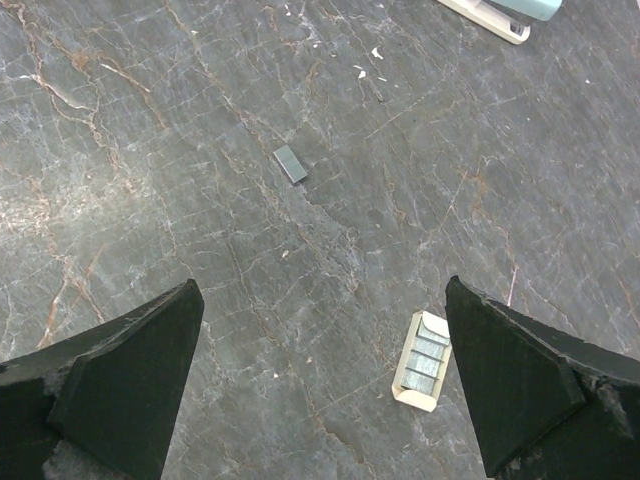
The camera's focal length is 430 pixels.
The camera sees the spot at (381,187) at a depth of 32.8 cm.
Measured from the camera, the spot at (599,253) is 38.7 cm away.
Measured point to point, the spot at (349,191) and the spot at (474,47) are 19.1 cm apart.
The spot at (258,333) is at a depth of 28.1 cm.
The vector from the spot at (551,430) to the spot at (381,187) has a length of 26.0 cm.
